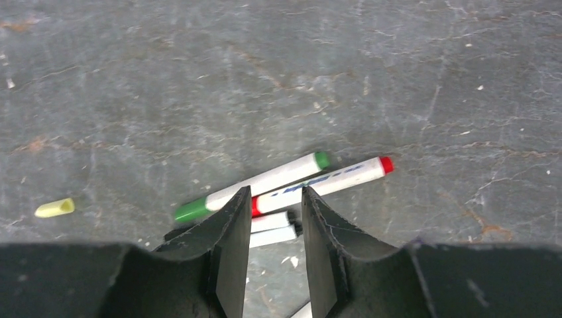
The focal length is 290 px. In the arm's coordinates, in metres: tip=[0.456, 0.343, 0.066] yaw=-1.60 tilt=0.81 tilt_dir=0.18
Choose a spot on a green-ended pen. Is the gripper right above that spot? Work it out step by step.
Green-ended pen: at (307, 165)
Going straight down, the gripper lands at: (291, 178)
Offset right in the image ≈ 0.011 m
Offset up in the image ≈ 0.009 m
Image right, in the arm's axes = (cos(yaw), sin(yaw)) = (cos(-1.60), sin(-1.60)) = (-0.029, -1.000)
Image up, in the arm's axes = (-sin(yaw), cos(yaw)) = (1.000, -0.029)
Move = offset right × image right + offset up × image up = 0.011 × (-0.029, -1.000) + 0.009 × (1.000, -0.029) = (0.009, -0.011) m
New position = tip + move = (0.456, 0.343) + (0.009, -0.011) = (0.465, 0.332) m
Distance to move = √(0.009² + (-0.011)²) = 0.014 m
Lined up (within 0.02 m)? 0.014 < 0.02, so yes
